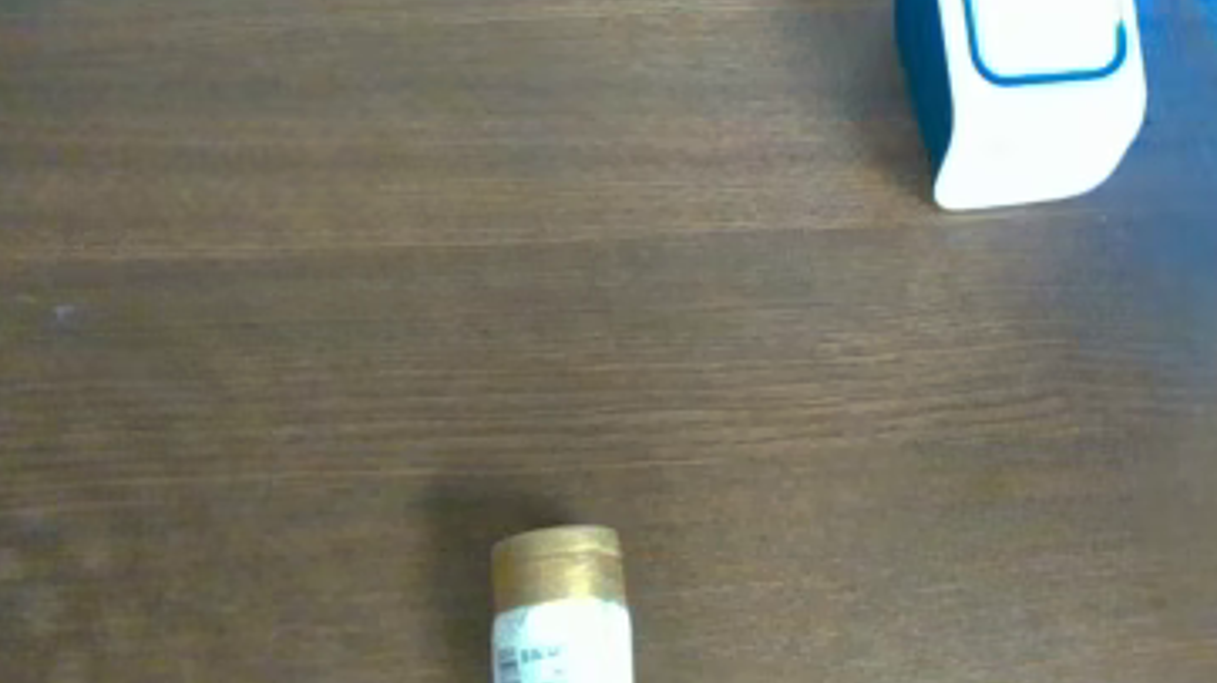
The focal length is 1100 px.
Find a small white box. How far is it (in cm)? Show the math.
Pixel: (1020, 48)
Opposite edges: (903, 56), (1133, 23)
Apparent size = √((1133 − 903)² + (56 − 23)²) = 232 px
Real size ≈ 9.9 cm
Depth = focal length × real size ÷ apparent size = 1100 × 9.9 ÷ 232 = 46.9 cm
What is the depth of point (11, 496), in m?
0.410
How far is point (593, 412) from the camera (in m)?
0.452
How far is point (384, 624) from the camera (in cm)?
41.2
